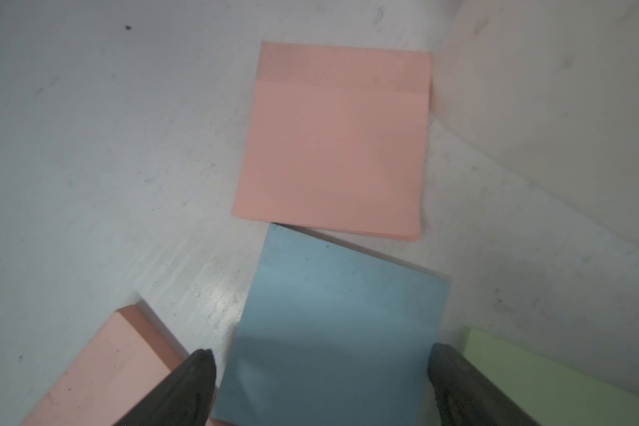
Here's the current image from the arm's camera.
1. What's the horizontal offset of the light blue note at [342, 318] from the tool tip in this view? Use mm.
Right: 13 millimetres
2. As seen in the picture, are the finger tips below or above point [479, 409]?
Above
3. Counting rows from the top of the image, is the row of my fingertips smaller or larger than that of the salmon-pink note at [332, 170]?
Larger
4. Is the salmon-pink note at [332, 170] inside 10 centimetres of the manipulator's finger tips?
Yep
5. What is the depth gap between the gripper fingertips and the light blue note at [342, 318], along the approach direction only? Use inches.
Approximately 0.4 inches
